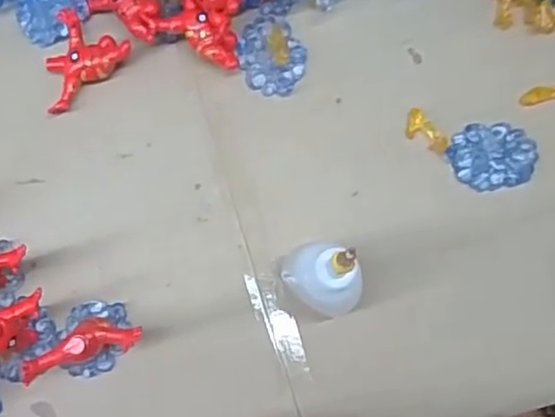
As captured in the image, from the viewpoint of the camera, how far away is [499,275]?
31.9 centimetres

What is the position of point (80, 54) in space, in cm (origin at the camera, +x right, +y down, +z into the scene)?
(-9.5, -7.3, 31.8)

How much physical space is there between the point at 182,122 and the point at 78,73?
2.15 inches

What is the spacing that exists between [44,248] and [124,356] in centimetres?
6.6

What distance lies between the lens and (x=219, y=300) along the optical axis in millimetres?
309

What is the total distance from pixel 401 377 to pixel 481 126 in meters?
0.12

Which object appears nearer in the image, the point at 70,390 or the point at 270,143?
the point at 70,390

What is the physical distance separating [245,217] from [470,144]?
0.354 ft

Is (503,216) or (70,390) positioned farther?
(503,216)

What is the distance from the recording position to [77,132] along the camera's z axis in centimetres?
32.3

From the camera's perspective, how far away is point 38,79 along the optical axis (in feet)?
1.07

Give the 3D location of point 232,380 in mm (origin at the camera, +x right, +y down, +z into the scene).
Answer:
(-21, 80, 303)

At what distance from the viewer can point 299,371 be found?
0.30 meters

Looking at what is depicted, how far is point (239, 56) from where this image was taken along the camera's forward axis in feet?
1.09

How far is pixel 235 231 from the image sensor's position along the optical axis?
316 millimetres

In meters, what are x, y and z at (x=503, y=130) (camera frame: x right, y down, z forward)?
(0.101, -0.034, 0.329)

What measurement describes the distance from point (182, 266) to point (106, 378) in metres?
0.06

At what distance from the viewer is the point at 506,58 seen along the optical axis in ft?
1.11

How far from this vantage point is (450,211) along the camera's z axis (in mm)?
322

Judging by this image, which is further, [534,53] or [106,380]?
[534,53]

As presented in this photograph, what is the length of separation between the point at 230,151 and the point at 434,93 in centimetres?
9.9
